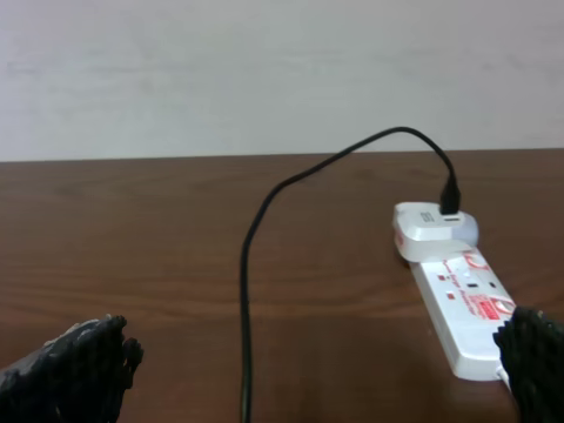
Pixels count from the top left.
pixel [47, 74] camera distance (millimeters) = 575
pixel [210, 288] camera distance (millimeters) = 363
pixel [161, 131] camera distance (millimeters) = 616
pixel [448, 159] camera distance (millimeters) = 564
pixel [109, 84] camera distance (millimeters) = 580
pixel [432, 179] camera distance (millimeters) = 523
